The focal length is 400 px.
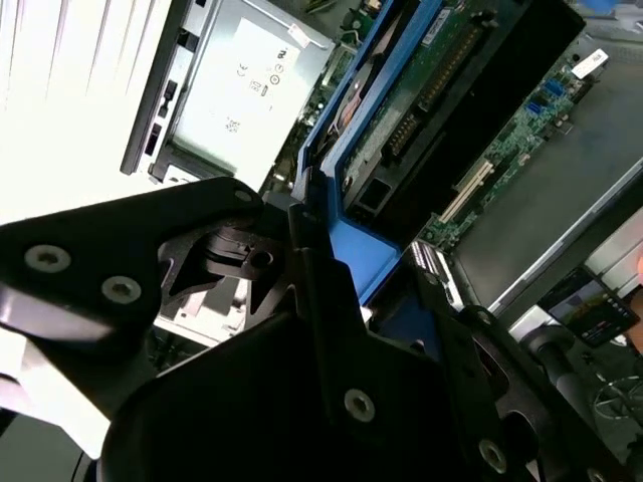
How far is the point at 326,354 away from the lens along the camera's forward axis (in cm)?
7.2

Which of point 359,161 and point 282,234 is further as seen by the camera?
point 359,161

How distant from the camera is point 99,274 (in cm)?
6.9

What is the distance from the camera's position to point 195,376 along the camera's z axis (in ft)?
0.211

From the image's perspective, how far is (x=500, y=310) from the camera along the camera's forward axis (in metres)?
0.359

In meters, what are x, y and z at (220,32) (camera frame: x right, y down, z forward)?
(-0.066, -0.137, 0.261)

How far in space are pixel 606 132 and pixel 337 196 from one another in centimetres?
33.7

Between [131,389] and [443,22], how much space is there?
0.134 meters

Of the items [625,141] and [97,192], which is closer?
[625,141]

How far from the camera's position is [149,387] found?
6.1 cm

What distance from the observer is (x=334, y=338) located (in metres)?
0.076

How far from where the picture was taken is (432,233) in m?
0.495

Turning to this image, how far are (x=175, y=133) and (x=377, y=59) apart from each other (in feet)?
0.576

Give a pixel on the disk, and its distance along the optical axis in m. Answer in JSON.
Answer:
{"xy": [402, 111], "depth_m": 0.128}

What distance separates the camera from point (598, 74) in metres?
0.399

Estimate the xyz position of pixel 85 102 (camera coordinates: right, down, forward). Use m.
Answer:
(-0.263, -0.153, 0.442)

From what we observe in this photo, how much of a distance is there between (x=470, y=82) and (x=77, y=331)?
0.112 metres

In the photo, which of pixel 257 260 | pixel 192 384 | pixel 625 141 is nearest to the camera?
pixel 192 384
